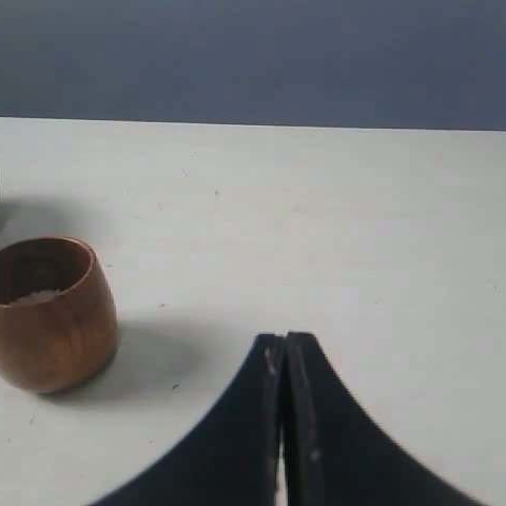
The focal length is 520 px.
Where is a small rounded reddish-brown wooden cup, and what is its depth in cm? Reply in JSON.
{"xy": [70, 326], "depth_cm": 28.8}
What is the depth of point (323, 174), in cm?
56.2
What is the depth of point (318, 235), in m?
0.466
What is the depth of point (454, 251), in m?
0.450
